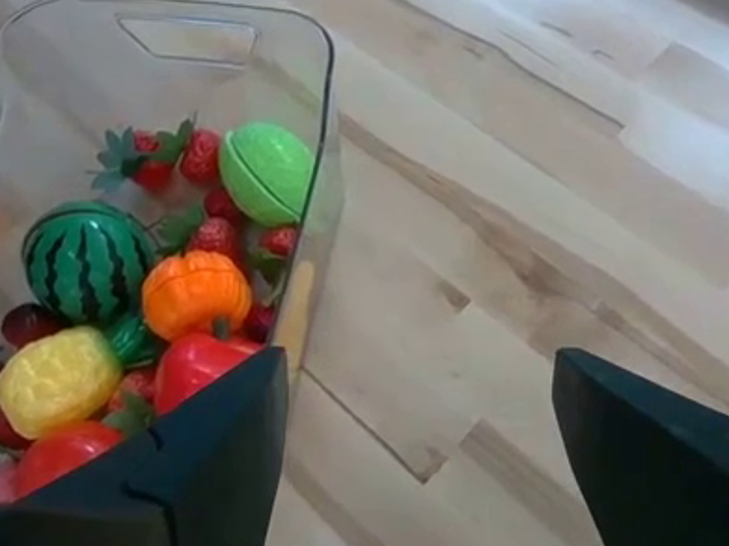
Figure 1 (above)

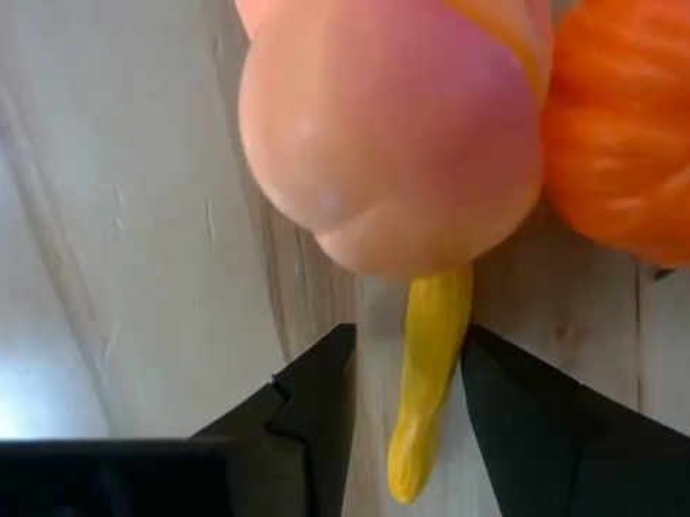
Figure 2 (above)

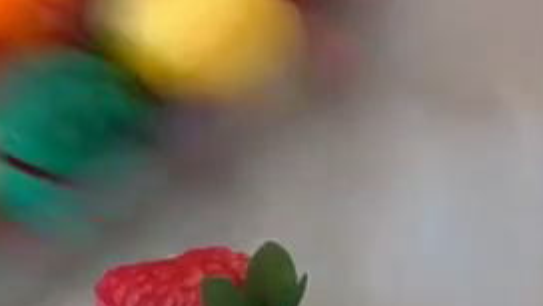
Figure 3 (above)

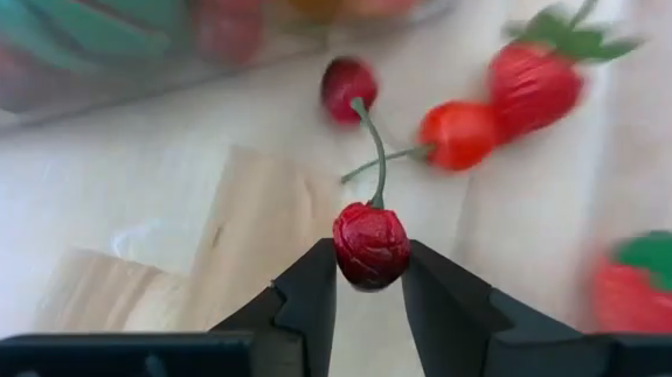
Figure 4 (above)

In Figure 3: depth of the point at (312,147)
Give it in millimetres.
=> 231 mm
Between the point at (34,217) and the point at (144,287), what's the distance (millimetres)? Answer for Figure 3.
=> 140 mm
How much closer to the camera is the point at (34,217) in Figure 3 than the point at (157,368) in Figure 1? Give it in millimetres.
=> 81 mm
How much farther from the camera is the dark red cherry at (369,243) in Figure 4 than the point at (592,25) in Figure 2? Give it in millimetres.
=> 34 mm
